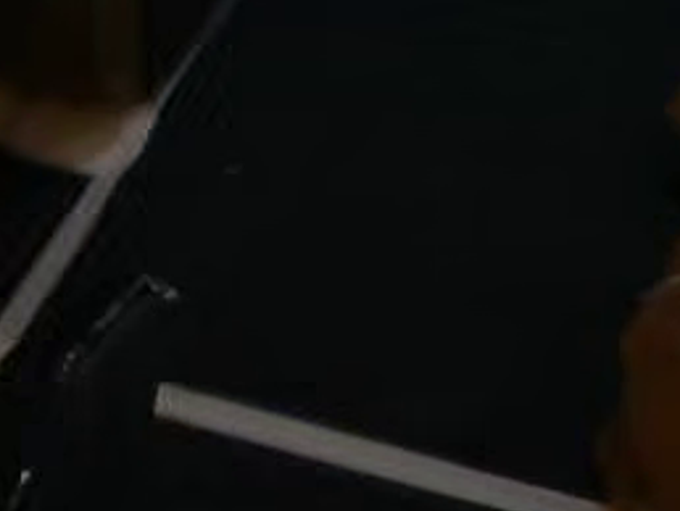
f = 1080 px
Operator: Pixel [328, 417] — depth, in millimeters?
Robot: 1036 millimeters.
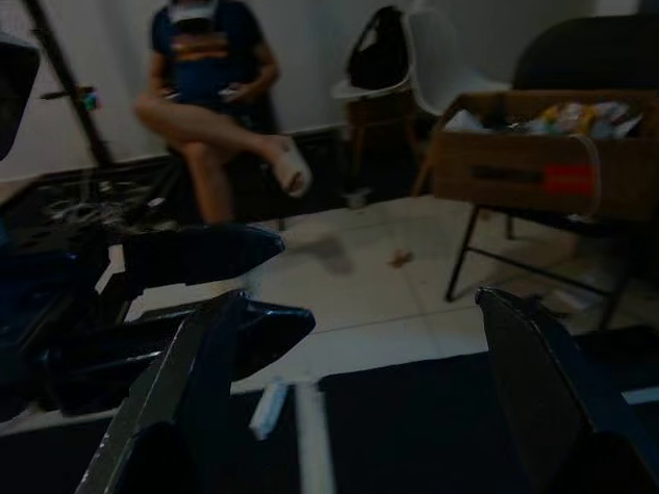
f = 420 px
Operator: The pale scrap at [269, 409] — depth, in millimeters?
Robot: 1009 millimeters.
